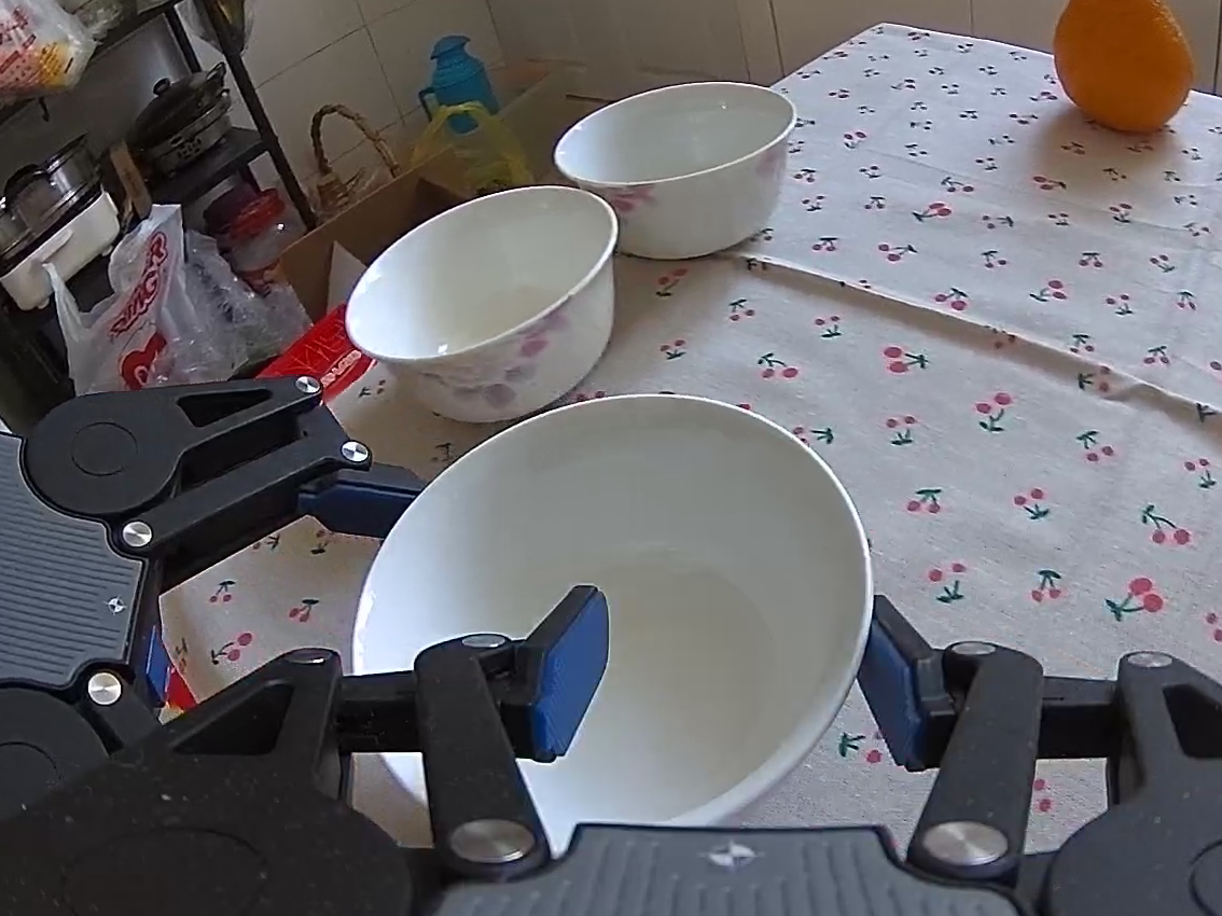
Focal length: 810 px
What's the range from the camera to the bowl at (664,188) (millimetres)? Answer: 306 mm
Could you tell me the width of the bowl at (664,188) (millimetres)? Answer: 87 mm
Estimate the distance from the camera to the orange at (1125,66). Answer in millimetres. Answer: 355 mm
